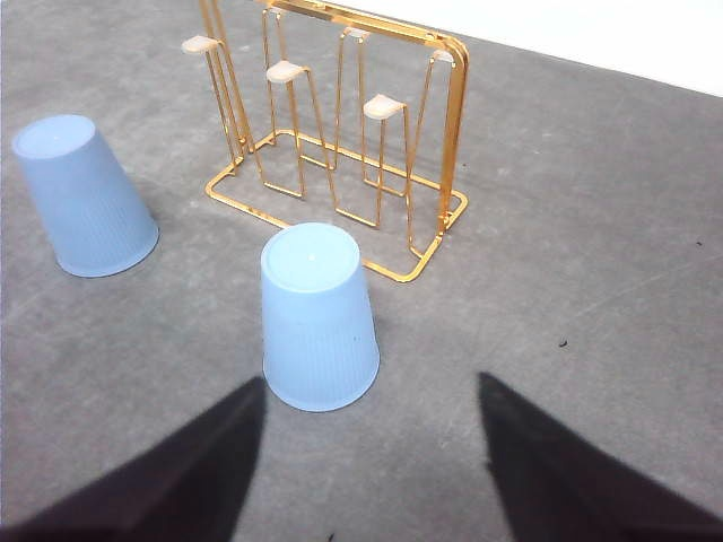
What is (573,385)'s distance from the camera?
0.35 meters

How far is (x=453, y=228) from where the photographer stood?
457mm

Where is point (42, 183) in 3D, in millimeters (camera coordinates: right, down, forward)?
(-235, -62, 367)

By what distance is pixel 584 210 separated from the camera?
47.3cm

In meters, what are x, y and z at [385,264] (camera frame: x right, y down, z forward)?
(0.012, -0.004, 0.427)

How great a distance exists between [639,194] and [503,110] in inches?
7.19

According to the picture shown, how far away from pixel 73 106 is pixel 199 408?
0.44 meters

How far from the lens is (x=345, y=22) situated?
34.8cm

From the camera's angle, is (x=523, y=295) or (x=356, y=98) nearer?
(x=523, y=295)

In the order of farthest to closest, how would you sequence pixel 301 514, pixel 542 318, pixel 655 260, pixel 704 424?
1. pixel 655 260
2. pixel 542 318
3. pixel 704 424
4. pixel 301 514

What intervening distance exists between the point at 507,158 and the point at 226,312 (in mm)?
321

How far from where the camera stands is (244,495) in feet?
0.36

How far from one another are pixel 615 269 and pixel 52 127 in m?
0.45

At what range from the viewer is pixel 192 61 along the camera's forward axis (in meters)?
0.66

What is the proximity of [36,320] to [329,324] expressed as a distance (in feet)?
0.82

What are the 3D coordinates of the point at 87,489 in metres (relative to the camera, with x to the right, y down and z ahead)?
(-0.042, 0.033, 0.077)

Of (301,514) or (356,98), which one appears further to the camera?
(356,98)

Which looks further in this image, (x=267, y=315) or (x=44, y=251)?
(x=44, y=251)

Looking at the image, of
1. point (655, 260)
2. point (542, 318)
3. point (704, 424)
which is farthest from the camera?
point (655, 260)

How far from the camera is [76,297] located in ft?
1.33

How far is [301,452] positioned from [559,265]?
0.26 metres

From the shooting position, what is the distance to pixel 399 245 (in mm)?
442

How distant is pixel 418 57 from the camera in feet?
2.21
